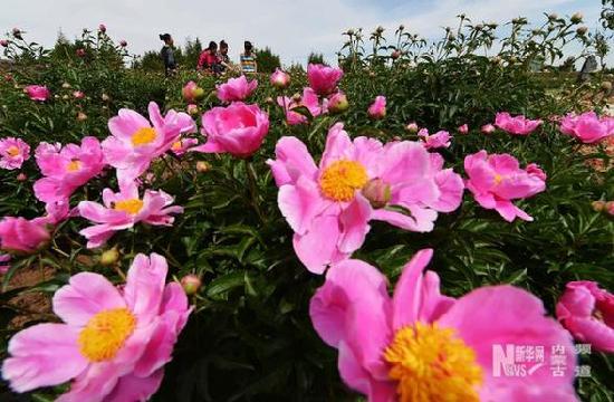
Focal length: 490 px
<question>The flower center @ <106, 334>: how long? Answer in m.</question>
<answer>0.037</answer>
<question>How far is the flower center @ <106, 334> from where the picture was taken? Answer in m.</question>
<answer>0.284</answer>
